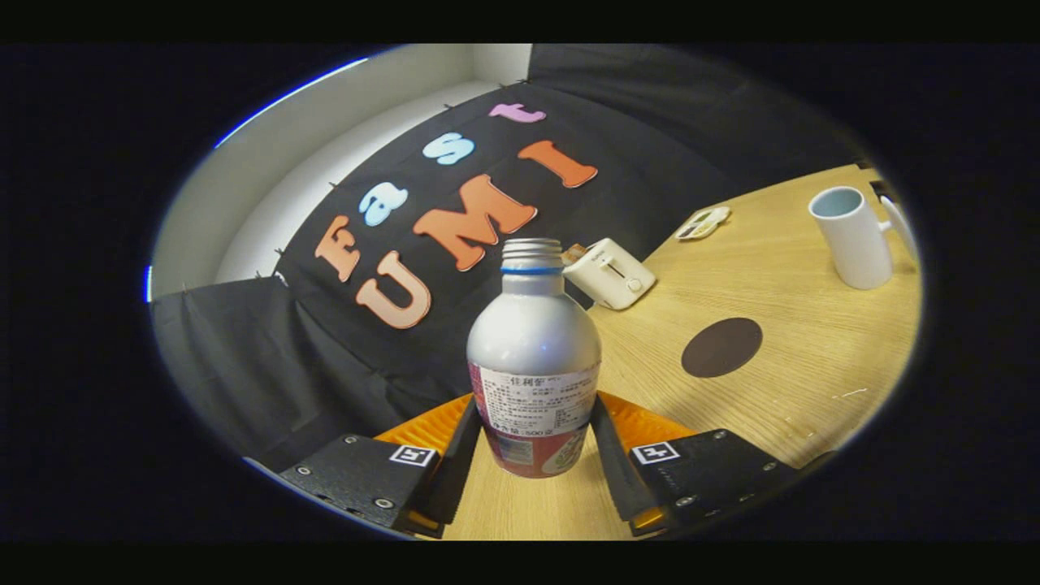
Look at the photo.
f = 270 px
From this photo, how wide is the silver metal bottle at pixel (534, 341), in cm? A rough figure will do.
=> Approximately 6 cm.
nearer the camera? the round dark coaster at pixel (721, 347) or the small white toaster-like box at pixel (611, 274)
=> The round dark coaster.
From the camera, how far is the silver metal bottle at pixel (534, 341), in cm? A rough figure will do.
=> Approximately 10 cm.
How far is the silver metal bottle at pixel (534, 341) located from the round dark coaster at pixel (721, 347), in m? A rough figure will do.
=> Approximately 0.26 m.
